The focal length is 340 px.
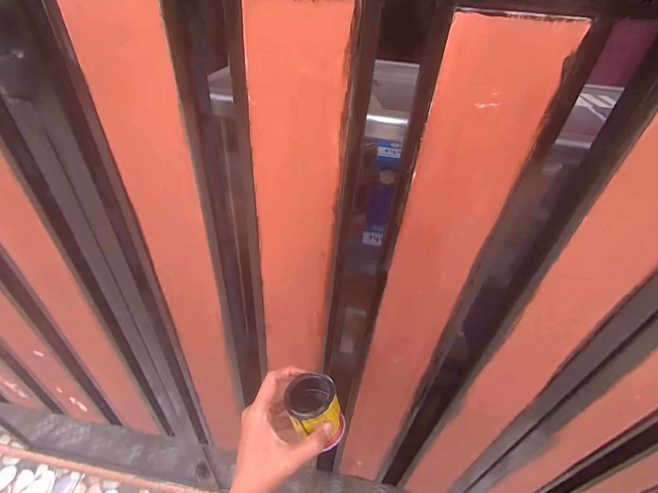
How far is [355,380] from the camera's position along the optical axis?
23.41 inches

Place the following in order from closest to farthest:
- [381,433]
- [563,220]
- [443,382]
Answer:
1. [563,220]
2. [443,382]
3. [381,433]

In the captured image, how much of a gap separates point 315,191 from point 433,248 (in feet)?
0.494

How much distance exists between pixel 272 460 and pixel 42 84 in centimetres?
44.1

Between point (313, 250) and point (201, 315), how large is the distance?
0.910ft

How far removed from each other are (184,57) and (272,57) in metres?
0.088

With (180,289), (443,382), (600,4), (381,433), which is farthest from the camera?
(381,433)

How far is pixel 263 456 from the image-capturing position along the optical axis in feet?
1.120

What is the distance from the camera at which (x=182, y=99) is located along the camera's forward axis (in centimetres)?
32.7

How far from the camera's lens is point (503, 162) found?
31.1cm

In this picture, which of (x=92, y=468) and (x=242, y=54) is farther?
(x=92, y=468)

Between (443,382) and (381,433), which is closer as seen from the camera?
(443,382)

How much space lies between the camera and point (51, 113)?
358 mm

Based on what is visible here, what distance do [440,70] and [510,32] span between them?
0.172 feet

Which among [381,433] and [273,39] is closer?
[273,39]

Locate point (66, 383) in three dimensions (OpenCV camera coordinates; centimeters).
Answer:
(-65.9, 34.6, 84.7)

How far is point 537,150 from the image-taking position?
0.979ft

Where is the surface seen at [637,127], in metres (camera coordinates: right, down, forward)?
(0.251, -0.097, 0.273)

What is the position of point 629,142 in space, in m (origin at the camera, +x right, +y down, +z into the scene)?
(0.251, -0.087, 0.281)

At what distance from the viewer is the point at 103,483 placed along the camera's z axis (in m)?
1.252

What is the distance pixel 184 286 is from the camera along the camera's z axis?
0.536 m

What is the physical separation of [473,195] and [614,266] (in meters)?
0.212

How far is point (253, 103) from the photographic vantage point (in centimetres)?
31.8
